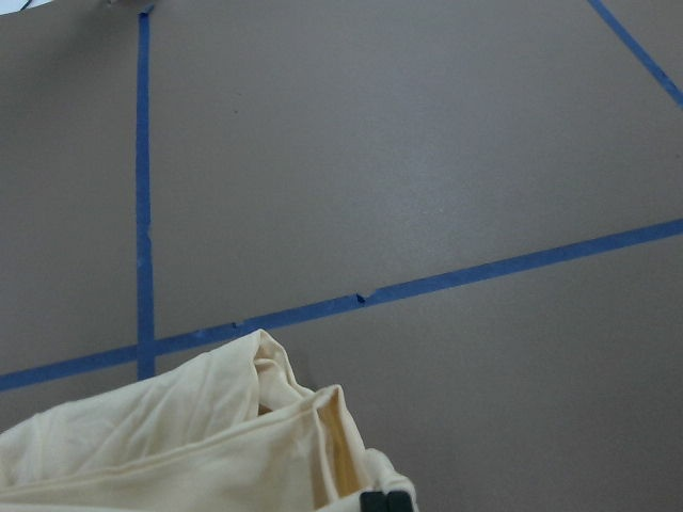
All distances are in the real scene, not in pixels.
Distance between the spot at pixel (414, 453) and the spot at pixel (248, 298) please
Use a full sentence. The Euclidean distance from the spot at pixel (414, 453) to the spot at pixel (248, 298) measures 12.8 cm.
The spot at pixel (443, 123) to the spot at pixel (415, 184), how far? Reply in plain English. Straight-line distance, the spot at pixel (443, 123) to the spot at pixel (415, 184): 6.3 cm.
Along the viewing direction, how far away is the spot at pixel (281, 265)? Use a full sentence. The estimated depth of the spot at pixel (281, 265) from the camera is 30.8 cm.
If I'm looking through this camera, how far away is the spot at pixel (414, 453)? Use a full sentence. Seen from the camera, the spot at pixel (414, 453) lies at a depth of 24.5 cm.
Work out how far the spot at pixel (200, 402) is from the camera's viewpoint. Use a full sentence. The picture puts the spot at pixel (200, 402) at a depth of 24.6 cm.
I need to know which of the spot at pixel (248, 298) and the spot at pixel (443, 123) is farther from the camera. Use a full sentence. Depth comparison of the spot at pixel (248, 298) and the spot at pixel (443, 123): the farther is the spot at pixel (443, 123).
